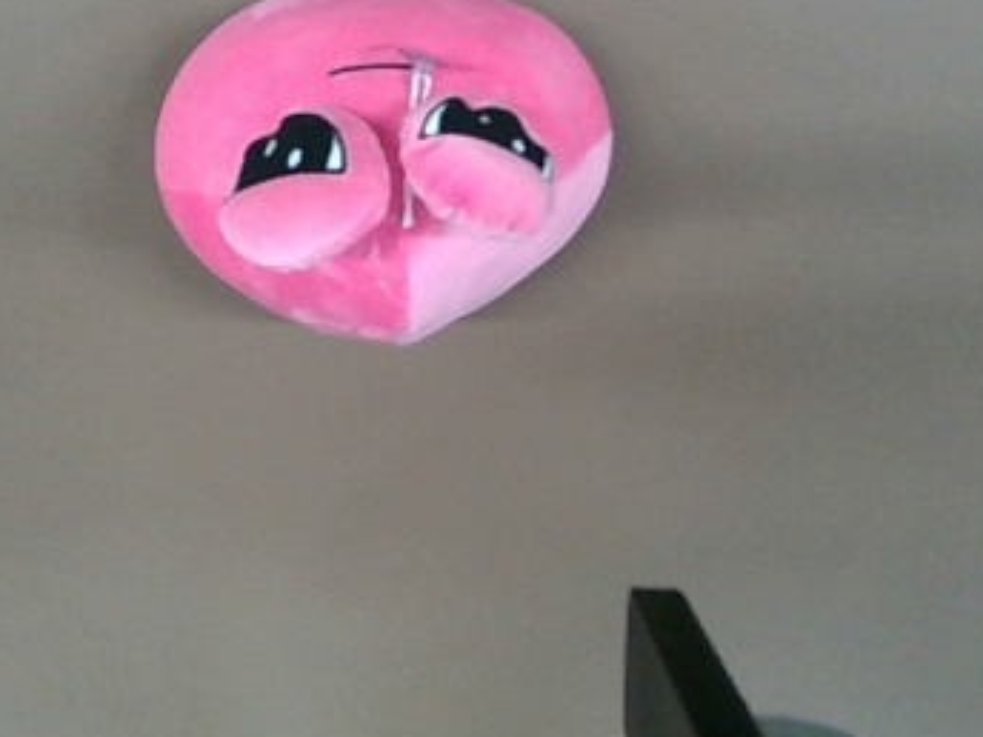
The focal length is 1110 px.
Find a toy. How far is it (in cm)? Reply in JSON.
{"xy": [384, 144], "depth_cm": 40.3}
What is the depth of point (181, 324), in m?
0.568
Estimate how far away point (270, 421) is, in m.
0.583
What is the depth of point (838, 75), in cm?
54.1
